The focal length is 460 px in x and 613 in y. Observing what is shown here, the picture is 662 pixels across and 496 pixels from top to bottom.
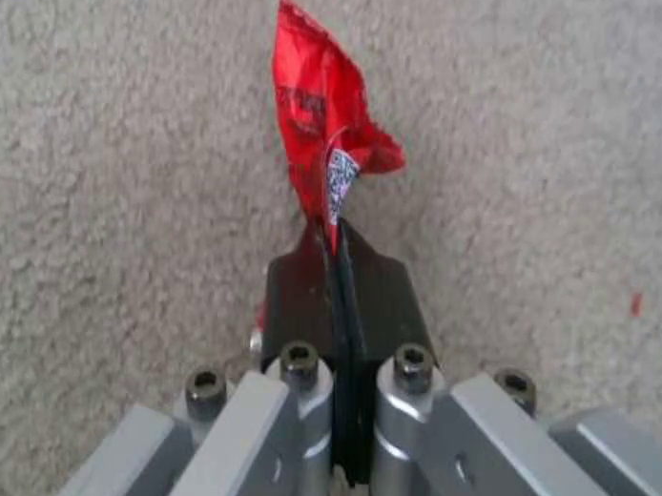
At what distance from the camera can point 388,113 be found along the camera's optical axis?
0.145 meters

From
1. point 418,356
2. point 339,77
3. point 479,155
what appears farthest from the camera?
point 479,155

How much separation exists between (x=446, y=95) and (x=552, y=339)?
62 mm

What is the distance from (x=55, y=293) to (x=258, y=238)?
55 millimetres

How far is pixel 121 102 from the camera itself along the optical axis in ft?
0.437

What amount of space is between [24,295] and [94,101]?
0.154 feet

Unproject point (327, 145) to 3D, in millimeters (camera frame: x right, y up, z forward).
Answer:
(-1, 20, 121)

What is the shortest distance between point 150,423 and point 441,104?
0.368 feet

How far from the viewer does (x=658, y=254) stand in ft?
0.477

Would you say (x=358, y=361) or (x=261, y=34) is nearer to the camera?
(x=358, y=361)

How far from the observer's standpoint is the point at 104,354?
0.114 meters

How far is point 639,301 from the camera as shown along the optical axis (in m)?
0.140

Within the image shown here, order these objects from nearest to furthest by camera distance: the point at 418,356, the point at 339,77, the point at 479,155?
the point at 418,356 < the point at 339,77 < the point at 479,155

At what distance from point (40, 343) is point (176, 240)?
0.040 m

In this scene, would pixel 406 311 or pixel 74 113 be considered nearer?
pixel 406 311

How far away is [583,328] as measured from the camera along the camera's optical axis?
0.444 feet

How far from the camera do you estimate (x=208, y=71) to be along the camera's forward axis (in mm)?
140

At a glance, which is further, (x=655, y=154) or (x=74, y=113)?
(x=655, y=154)

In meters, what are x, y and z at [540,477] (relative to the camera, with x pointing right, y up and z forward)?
(0.030, -0.025, 0.070)

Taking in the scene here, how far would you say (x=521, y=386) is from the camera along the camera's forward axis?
0.314 ft

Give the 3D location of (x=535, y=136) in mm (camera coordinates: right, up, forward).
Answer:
(64, 26, 151)

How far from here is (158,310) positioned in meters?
0.119

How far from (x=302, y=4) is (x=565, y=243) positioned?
99 millimetres
